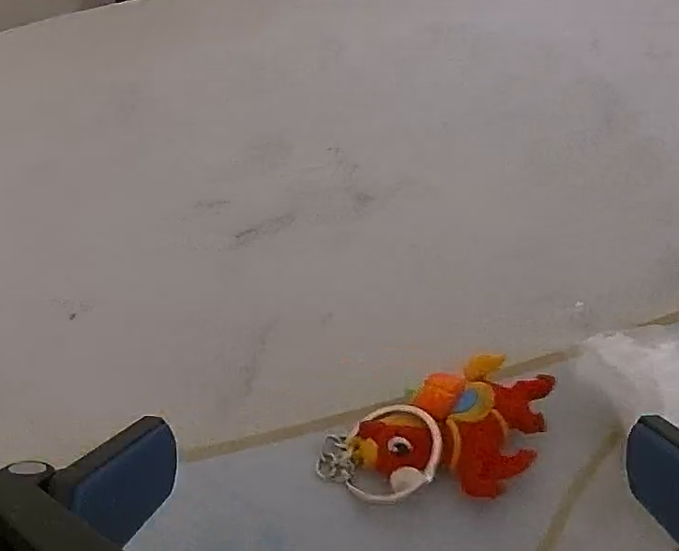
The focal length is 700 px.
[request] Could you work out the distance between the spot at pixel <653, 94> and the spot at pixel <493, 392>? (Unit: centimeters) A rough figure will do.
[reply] approx. 20 centimeters
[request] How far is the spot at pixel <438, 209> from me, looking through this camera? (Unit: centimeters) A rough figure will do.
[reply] approx. 26 centimeters
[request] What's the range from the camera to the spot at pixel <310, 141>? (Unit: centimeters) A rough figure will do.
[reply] approx. 29 centimeters
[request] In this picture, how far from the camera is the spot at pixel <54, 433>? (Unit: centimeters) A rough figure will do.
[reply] approx. 20 centimeters
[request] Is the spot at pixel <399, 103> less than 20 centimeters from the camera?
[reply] no
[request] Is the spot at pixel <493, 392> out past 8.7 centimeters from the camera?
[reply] yes
